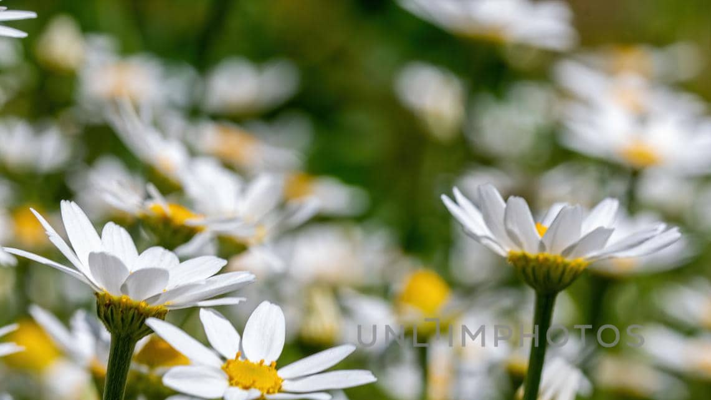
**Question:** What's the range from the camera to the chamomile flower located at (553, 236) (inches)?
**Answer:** 9.8 inches.

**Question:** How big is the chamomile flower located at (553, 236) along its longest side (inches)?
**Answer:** 1.3 inches.

